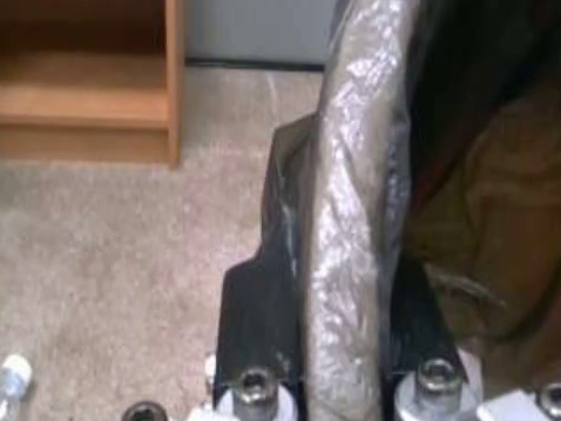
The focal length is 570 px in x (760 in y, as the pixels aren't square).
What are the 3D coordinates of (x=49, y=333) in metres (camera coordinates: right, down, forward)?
(-0.293, 0.117, 0.704)

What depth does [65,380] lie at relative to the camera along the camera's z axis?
65.7 centimetres

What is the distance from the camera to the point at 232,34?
3.931ft

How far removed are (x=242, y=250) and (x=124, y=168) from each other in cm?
25.4

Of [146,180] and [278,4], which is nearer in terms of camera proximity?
[146,180]

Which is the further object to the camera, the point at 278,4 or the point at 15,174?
the point at 278,4

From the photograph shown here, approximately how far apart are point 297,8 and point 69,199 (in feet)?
1.822

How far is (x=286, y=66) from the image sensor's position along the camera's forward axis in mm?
1238

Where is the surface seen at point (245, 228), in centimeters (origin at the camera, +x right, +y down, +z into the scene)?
(-5.5, 2.1, 87.7)

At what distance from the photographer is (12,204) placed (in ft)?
2.829

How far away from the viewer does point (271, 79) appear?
1214 millimetres

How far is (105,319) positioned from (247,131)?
17.17 inches

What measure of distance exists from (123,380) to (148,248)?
7.72 inches

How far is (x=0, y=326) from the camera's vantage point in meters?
0.702

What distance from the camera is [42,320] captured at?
2.355 feet

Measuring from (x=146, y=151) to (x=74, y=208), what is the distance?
0.148 metres

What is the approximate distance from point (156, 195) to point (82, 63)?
27.6 centimetres

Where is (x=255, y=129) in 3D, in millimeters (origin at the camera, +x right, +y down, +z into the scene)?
(-50, -114, 1077)

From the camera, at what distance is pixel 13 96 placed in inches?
36.86

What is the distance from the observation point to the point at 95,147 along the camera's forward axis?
0.951 meters
